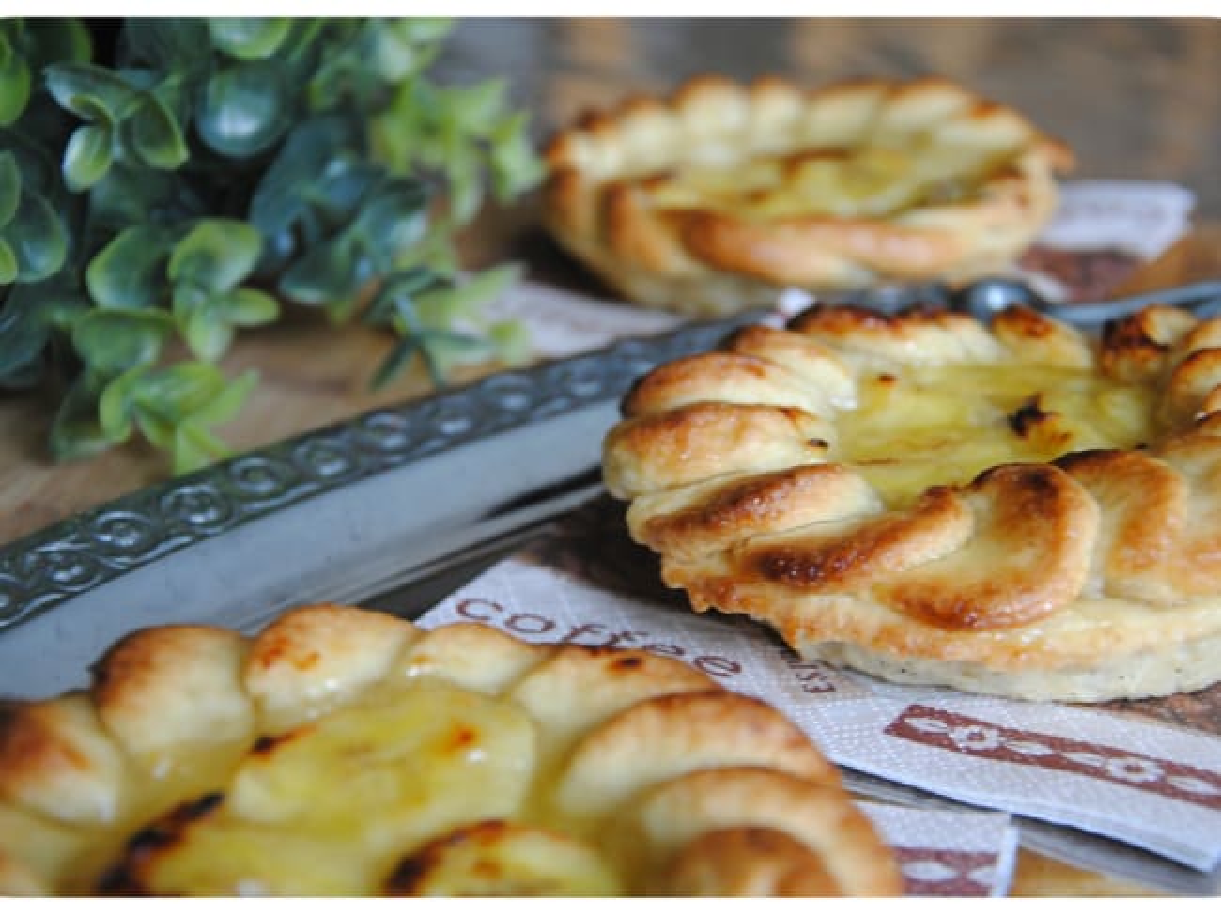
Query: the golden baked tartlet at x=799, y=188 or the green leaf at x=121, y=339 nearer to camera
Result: The closer one is the green leaf.
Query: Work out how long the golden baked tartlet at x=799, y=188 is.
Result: That's around 11.7 centimeters.
